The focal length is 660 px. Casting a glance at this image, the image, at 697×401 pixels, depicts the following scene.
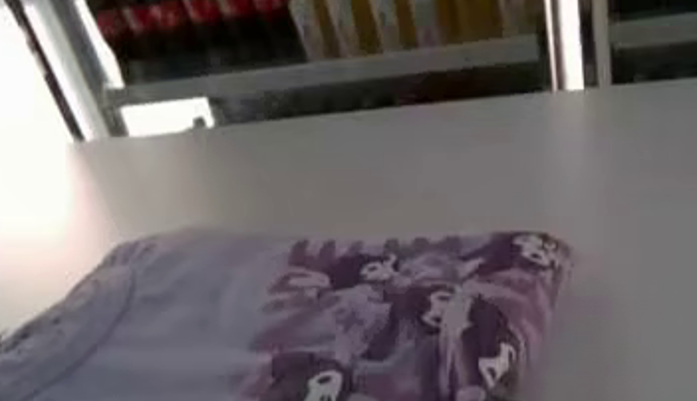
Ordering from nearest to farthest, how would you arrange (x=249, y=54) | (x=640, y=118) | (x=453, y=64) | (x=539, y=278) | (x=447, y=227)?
(x=539, y=278) < (x=447, y=227) < (x=640, y=118) < (x=453, y=64) < (x=249, y=54)

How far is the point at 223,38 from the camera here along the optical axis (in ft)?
4.214

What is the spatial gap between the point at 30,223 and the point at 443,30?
2.347ft

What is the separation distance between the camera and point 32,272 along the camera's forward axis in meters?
0.500

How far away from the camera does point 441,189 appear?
0.445 meters

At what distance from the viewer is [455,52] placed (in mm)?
1070

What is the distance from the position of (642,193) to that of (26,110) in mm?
2455

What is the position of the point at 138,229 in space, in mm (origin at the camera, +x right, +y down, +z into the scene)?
(-153, 23, 520)

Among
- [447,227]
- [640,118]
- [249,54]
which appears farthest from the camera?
[249,54]

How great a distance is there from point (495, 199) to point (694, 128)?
152 millimetres

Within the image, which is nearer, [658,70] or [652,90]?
[652,90]

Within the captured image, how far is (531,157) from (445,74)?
2.885 feet

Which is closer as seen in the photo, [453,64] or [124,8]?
[453,64]

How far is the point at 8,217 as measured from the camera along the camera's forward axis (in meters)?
0.620

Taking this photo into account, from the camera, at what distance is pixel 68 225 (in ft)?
1.864

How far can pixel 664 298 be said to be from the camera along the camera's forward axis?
282 mm

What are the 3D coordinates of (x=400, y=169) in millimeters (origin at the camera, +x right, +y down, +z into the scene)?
(40, -22, 494)

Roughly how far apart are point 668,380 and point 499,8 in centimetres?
89.1

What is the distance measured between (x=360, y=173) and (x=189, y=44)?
2.984ft

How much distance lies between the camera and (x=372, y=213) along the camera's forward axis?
44.1cm

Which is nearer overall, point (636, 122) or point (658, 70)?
point (636, 122)

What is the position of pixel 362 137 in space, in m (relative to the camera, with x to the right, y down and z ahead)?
(0.014, -0.052, 0.574)

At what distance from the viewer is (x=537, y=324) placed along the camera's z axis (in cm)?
25.6
